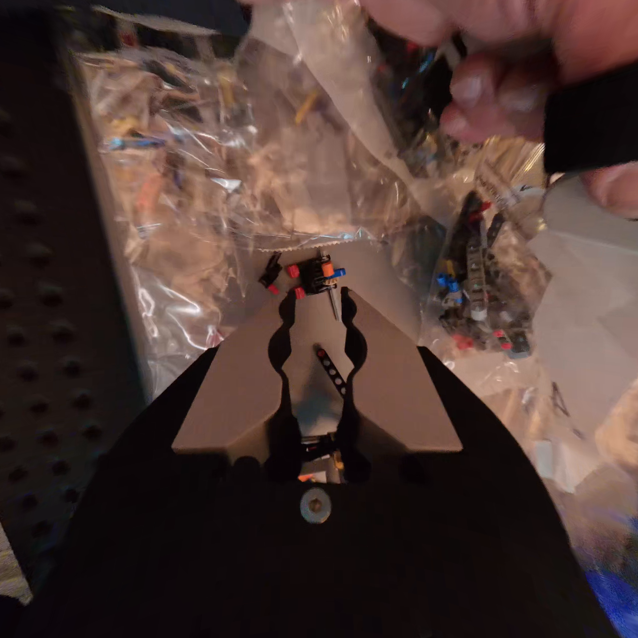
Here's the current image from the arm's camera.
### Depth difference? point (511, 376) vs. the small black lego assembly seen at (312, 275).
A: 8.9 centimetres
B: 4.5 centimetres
B: 4.5 centimetres

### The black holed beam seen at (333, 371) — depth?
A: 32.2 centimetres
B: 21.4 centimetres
B: 21.4 centimetres

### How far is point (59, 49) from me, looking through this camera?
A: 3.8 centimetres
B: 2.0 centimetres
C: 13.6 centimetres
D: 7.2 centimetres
C: 13.6 centimetres

